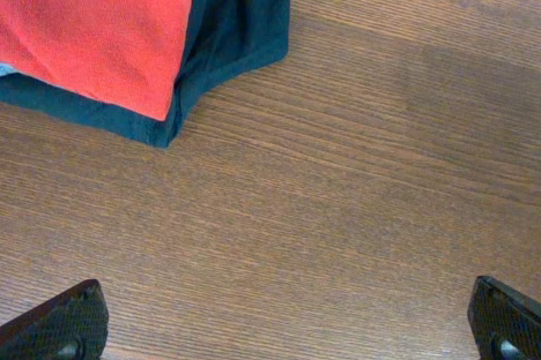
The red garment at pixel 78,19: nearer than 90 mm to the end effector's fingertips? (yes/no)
no

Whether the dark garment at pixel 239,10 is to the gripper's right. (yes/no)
no

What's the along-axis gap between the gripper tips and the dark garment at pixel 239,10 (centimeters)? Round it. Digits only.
20

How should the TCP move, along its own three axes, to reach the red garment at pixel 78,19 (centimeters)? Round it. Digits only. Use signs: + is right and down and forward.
[-9, -6, 10]

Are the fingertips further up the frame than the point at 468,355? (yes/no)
yes

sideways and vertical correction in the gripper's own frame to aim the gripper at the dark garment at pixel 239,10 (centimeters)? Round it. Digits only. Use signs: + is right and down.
[-3, -5]

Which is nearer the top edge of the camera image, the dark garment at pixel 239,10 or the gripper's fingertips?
the dark garment at pixel 239,10

